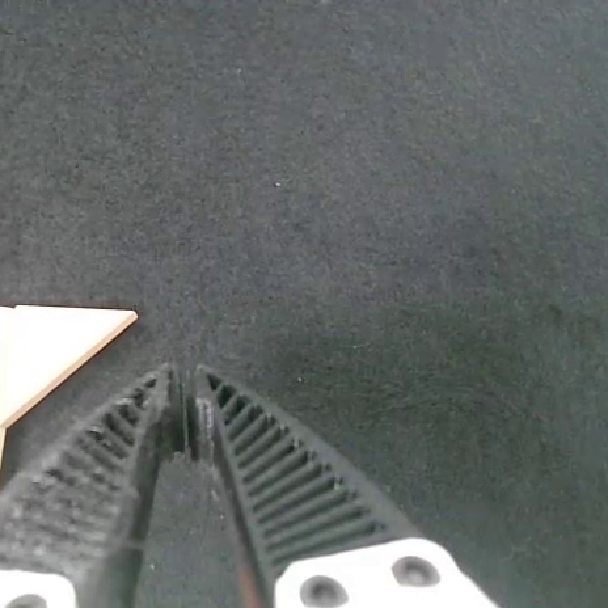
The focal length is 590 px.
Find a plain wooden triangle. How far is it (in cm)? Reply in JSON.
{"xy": [62, 343], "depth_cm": 17.4}
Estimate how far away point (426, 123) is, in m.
0.21
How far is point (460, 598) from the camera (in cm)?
7.7
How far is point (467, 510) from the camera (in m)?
0.18
